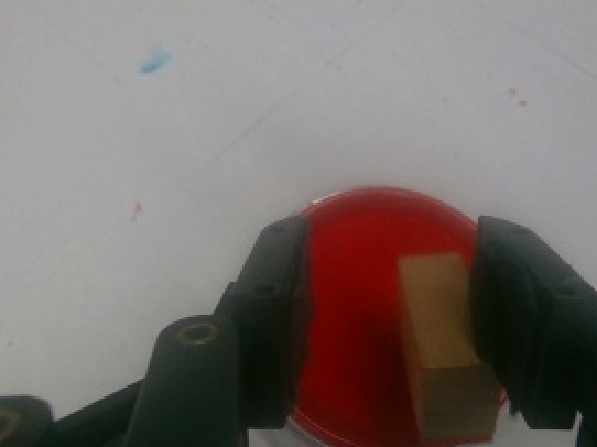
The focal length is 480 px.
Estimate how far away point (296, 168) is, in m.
0.164
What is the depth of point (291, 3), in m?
0.195
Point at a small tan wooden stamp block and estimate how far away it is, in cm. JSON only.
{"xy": [446, 346], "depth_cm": 8.8}
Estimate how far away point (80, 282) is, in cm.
14.0
